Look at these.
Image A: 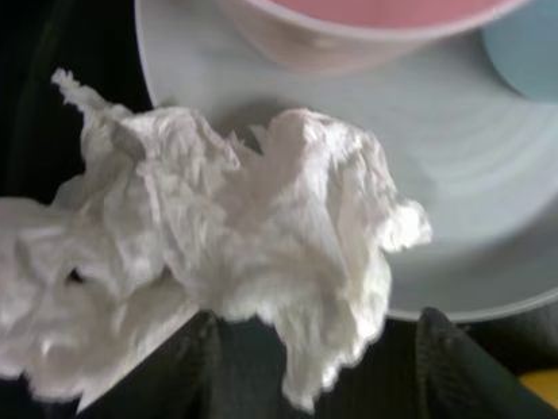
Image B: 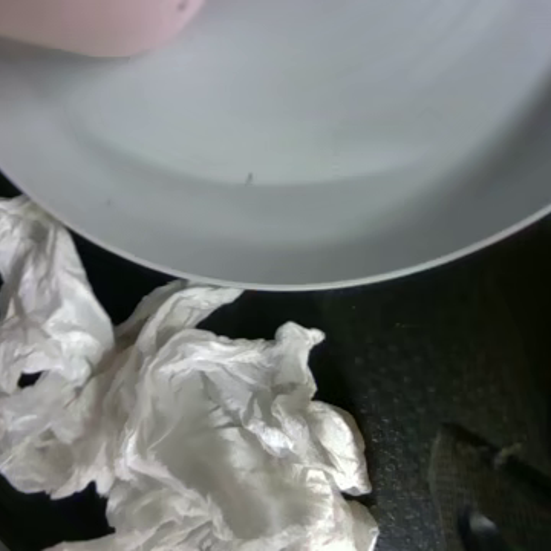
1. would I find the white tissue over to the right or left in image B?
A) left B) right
A
